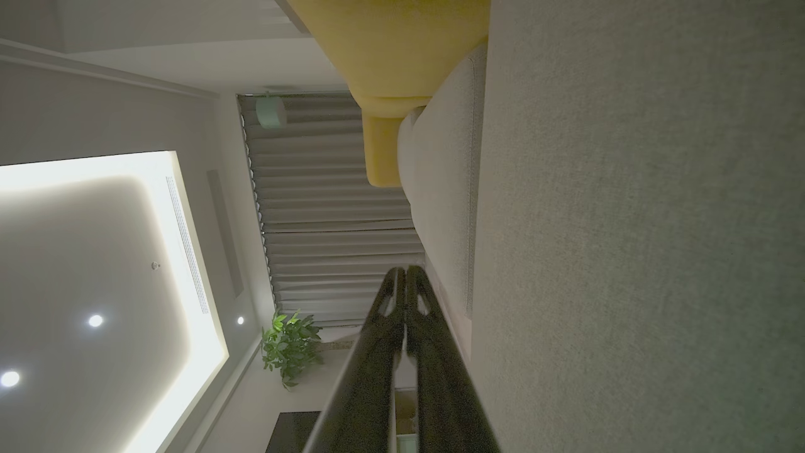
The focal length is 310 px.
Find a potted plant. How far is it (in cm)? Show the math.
Location: (292, 340)
Opposite edges: (262, 353), (317, 347)
Size in the image = √((317 - 262)² + (353 - 347)²) = 55 px
True size ≈ 58.9 cm
Depth = focal length · true size / size in the image = 310 · 58.9 / 55 = 332.0 cm
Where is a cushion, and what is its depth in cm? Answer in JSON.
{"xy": [440, 133], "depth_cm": 71.5}
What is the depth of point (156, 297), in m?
2.41
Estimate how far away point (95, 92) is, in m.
1.94
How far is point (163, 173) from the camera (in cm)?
250.3
